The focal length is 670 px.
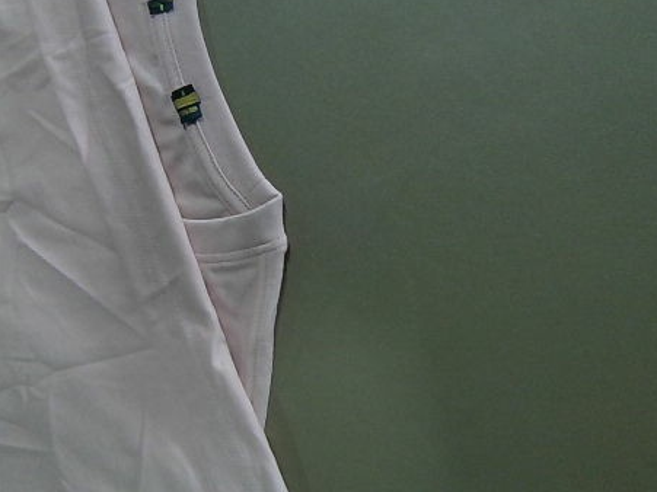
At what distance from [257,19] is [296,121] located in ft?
0.168

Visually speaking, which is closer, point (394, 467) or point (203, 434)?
point (394, 467)

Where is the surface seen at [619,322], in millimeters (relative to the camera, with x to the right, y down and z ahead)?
(117, 31, 272)

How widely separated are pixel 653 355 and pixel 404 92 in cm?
14.8

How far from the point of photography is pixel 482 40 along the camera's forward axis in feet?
0.921

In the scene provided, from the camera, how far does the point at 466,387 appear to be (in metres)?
0.288

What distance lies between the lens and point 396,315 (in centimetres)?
29.5

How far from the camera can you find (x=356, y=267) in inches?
11.78

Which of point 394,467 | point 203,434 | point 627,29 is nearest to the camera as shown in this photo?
point 627,29

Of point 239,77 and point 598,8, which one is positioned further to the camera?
point 239,77

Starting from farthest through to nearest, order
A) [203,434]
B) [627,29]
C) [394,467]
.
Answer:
[203,434] > [394,467] > [627,29]

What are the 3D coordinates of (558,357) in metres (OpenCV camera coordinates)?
(0.094, 0.046, 0.278)

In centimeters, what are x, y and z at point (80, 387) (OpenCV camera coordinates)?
(-12.3, 7.1, 33.7)

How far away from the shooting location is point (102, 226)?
0.329 m

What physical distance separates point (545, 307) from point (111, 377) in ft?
0.678

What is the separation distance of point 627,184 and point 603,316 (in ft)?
0.177

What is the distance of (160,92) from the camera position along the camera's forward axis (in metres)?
0.319

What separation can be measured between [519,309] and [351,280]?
72 millimetres

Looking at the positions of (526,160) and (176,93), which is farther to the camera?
(176,93)

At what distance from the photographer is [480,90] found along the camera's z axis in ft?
0.925

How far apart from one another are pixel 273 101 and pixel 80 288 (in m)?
0.134

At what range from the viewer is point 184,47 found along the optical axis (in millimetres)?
315

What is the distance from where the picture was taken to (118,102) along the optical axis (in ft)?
1.054
